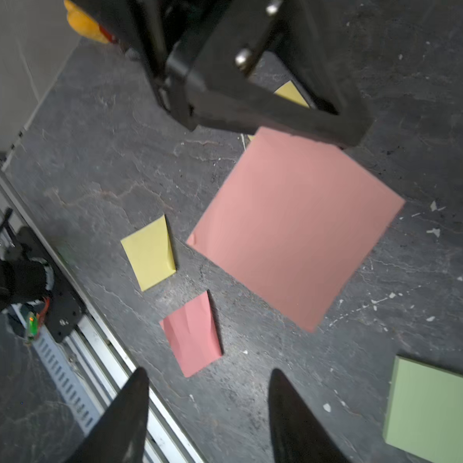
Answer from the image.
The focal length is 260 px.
1. Determine the lateral and vertical displacement of the end effector required to align it with the thin green page in the end effector's frame.
Centering the claw on the thin green page means moving it 215 mm to the right and 165 mm down.
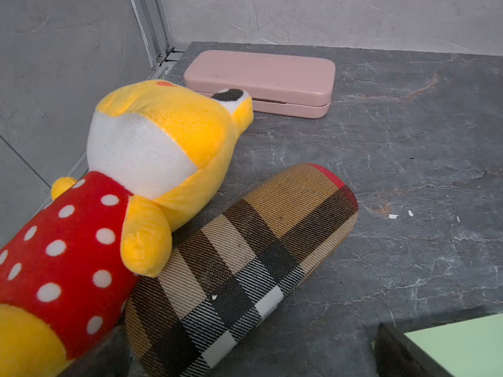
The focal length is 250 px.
2. Determine the lateral and vertical displacement of the end effector required to align it with the thin green page in the end effector's frame.
Centering the claw on the thin green page means moving it 120 mm to the right and 33 mm down.
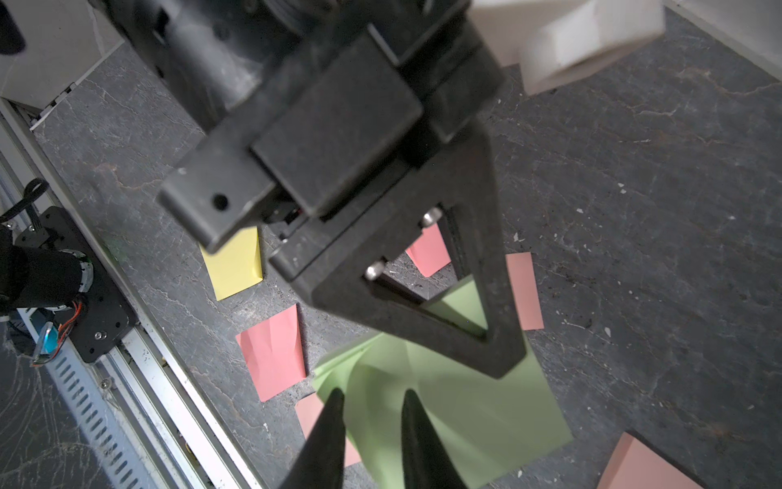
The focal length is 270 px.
3. Determine the lateral and vertical displacement of the end effector required to align it with the thin green page in the end effector's frame.
Centering the claw on the thin green page means moving it 46 mm to the right and 16 mm down.
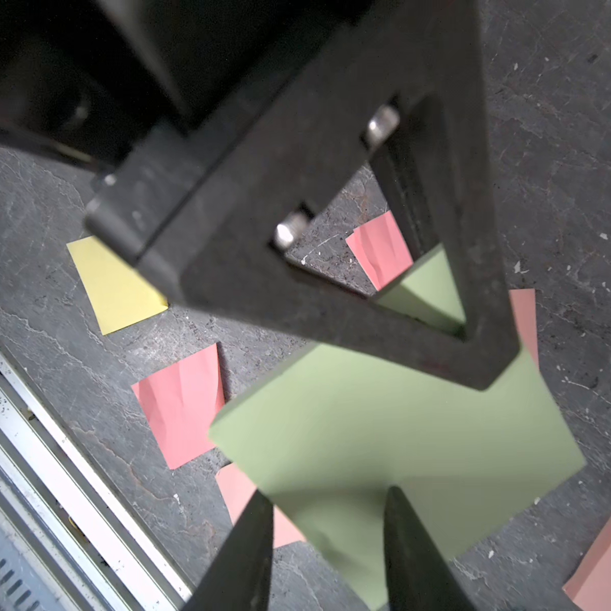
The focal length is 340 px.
4. Determine the lateral and vertical displacement of the end effector required to align it with the thin green page in the end effector's frame.
Centering the claw on the thin green page means moving it 3 mm to the right and 25 mm up.
